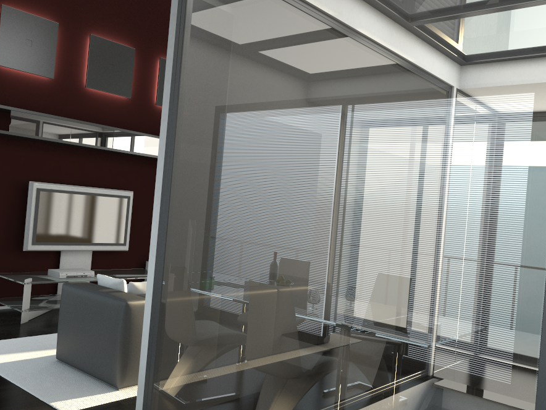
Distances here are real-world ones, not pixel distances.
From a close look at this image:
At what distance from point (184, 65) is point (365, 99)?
1009 mm

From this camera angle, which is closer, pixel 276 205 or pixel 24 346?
pixel 276 205

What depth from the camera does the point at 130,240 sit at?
7.61 meters

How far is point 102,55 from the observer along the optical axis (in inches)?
277

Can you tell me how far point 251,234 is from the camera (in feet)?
7.27

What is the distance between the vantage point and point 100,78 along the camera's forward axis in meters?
7.04

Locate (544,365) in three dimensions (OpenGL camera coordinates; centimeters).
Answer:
(74, -43, -149)

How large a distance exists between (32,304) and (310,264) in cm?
496

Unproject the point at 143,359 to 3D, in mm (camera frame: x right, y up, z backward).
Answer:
(-616, -735, -2602)

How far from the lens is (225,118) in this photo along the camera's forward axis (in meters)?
2.35

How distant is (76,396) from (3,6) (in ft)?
14.8

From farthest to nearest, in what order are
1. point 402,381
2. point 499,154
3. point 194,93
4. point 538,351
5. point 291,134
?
point 194,93
point 291,134
point 402,381
point 499,154
point 538,351

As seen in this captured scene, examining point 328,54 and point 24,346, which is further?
point 24,346

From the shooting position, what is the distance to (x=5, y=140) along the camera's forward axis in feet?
20.4

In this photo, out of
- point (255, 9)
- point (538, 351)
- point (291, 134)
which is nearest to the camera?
point (538, 351)

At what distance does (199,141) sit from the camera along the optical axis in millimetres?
2450

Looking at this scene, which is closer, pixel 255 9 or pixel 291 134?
pixel 291 134

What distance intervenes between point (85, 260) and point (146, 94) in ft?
7.99

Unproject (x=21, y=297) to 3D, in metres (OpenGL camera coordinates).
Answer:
(-2.94, -1.08, -6.38)

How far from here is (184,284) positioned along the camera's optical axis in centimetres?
245

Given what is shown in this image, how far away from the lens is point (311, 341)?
1996 mm

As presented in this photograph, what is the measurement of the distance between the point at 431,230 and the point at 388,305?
0.94 feet

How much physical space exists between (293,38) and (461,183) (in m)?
0.90
